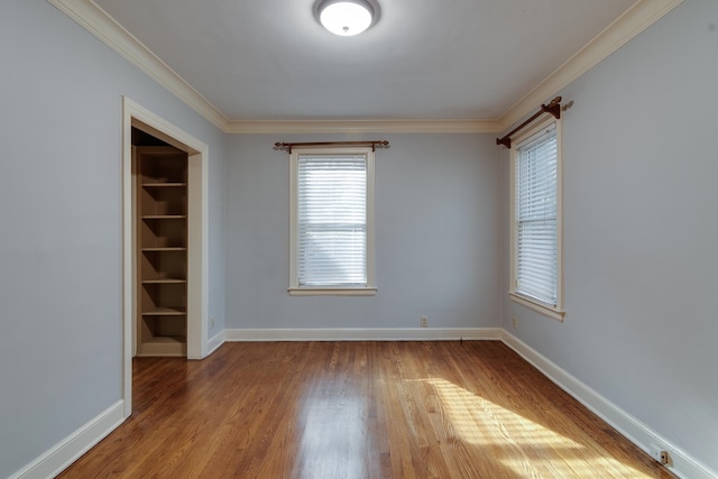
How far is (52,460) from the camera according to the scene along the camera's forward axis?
5.61ft

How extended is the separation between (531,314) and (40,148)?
3915 millimetres

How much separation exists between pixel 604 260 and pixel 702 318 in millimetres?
705

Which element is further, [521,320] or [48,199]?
[521,320]

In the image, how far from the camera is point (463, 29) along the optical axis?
2152 millimetres

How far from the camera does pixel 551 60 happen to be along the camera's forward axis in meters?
2.54

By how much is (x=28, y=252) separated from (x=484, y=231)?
3.93m

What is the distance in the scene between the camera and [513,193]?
3.65m

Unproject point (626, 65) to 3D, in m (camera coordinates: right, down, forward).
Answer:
(1.71, -1.11, 2.08)

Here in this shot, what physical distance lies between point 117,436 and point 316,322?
2178 millimetres

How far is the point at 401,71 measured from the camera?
270 cm

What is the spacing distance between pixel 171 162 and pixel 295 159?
4.65 feet

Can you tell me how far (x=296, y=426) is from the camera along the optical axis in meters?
2.17

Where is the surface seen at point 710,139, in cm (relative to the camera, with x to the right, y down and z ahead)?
(170, -48, 158)

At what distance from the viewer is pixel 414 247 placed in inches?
156

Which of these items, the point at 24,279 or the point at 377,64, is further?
the point at 377,64

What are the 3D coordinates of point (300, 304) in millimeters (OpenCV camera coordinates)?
(-718, 793, 3973)

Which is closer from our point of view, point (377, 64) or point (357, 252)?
point (377, 64)

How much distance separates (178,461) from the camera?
184cm

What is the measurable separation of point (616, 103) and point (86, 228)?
3447 mm

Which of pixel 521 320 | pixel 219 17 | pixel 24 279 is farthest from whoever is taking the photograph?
pixel 521 320

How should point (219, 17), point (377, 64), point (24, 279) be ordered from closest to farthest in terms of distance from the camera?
1. point (24, 279)
2. point (219, 17)
3. point (377, 64)

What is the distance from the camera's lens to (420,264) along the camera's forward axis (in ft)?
13.0
